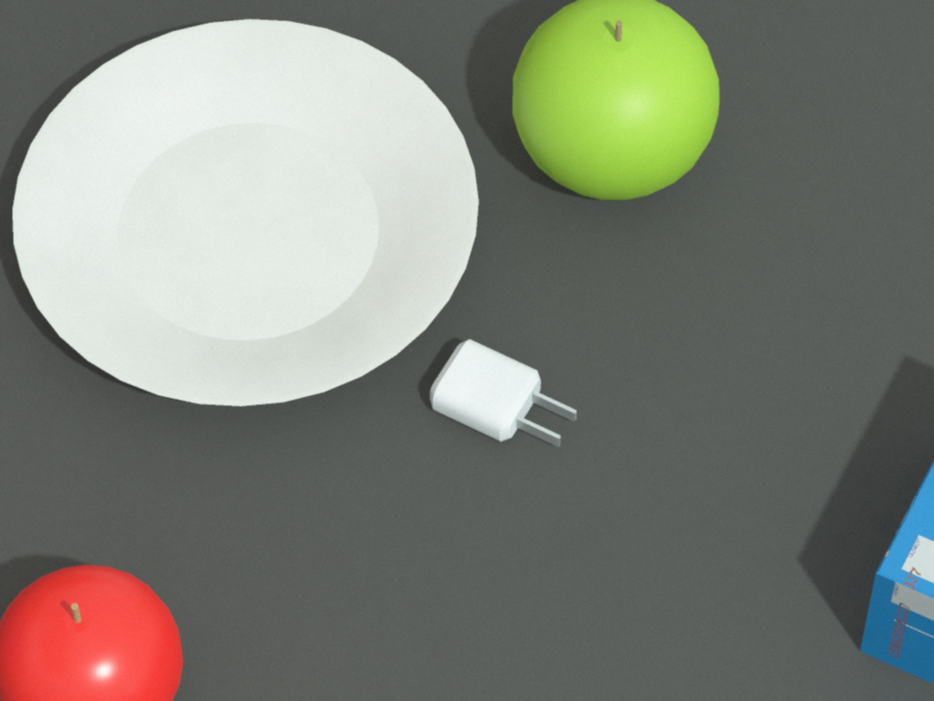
Prompt: At what distance from the camera does the plug @ 492,393 appear? No need to be exact.
Response: 1.3 m, roughly.

Prompt: I'm checking: the plate @ 245,212 further than 2 m from the camera? Reply YES or NO.
Response: NO

Prompt: So which is further, point 33,600 or point 713,51?
Response: Point 713,51 is further away.

Prompt: please estimate depth for point 260,608
No need to be exact.
Response: Roughly 1.2 m.

Prompt: Estimate the camera's range to point 583,30. No need to be exact.
Response: 1.3 m.

